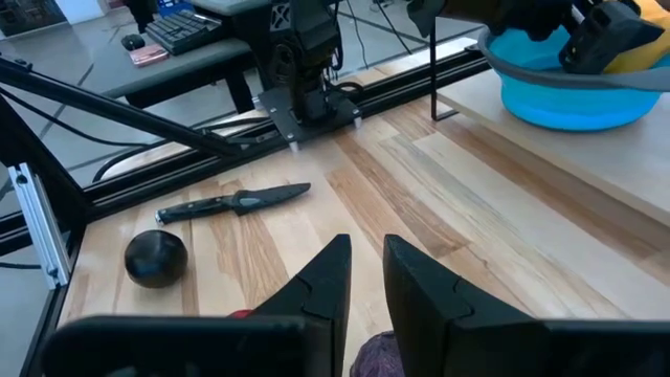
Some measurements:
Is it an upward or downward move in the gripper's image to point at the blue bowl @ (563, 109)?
up
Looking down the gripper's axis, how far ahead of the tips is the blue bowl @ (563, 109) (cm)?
22 centimetres
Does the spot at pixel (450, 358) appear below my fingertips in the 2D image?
yes
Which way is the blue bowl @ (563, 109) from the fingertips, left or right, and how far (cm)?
right by 20 centimetres
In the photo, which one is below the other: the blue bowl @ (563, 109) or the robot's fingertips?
the robot's fingertips
